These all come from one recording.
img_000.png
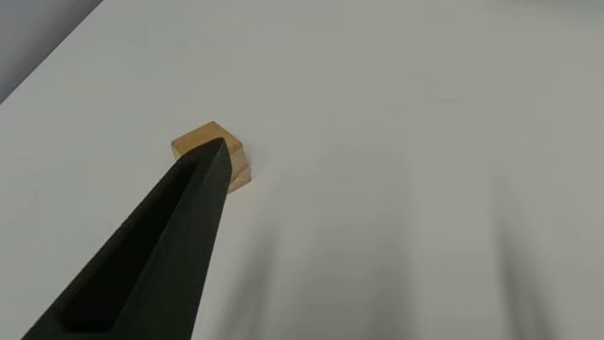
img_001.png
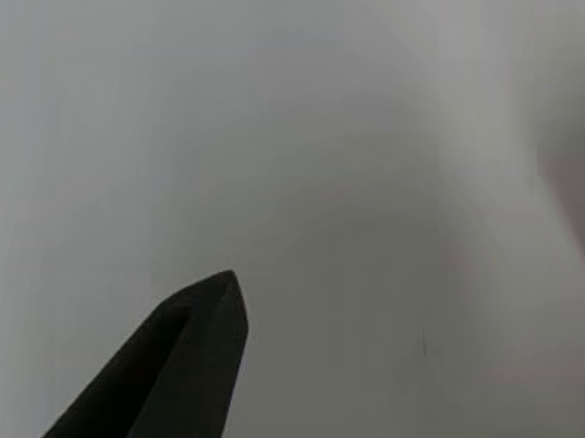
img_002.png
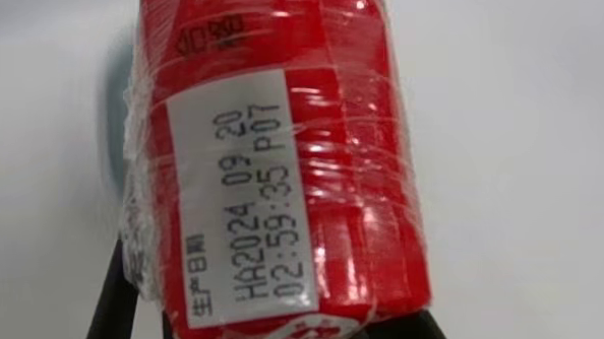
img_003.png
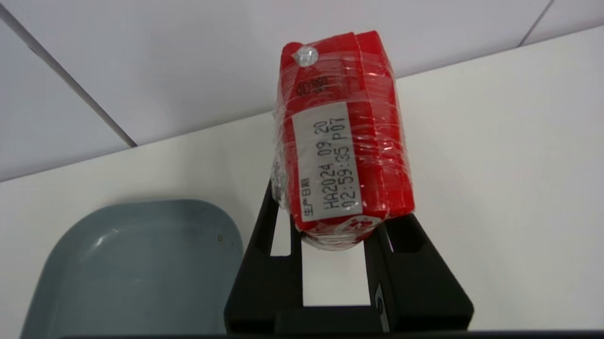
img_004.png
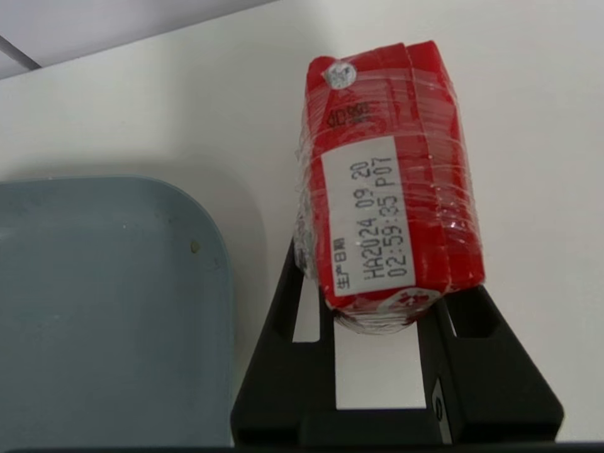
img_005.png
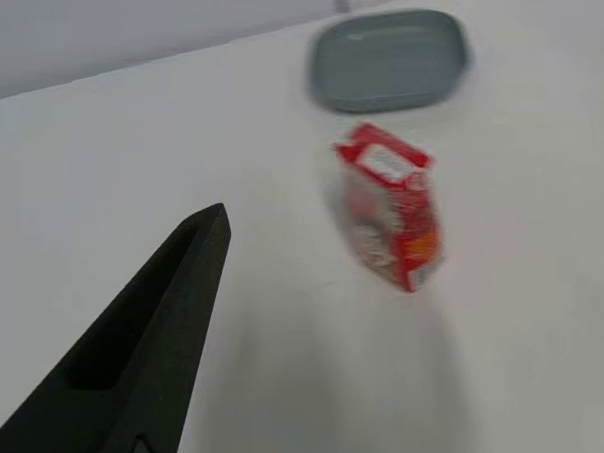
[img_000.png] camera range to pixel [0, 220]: 29.9 centimeters
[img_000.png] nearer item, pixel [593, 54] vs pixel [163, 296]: pixel [163, 296]
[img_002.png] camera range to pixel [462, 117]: 36.4 centimeters
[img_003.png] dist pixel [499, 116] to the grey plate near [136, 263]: 33.6 centimeters
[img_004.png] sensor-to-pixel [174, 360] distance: 16.9 centimeters
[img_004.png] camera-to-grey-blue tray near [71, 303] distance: 18.1 centimeters
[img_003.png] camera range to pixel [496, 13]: 28.2 centimeters
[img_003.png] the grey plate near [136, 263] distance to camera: 22.6 centimeters
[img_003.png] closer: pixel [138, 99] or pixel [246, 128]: pixel [138, 99]
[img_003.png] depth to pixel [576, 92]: 29.4 centimeters
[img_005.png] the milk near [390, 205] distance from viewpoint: 25.5 centimeters
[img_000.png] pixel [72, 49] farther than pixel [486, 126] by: 13.4 centimeters
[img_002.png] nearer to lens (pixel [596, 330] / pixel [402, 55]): pixel [596, 330]
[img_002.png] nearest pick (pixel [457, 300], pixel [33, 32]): pixel [457, 300]
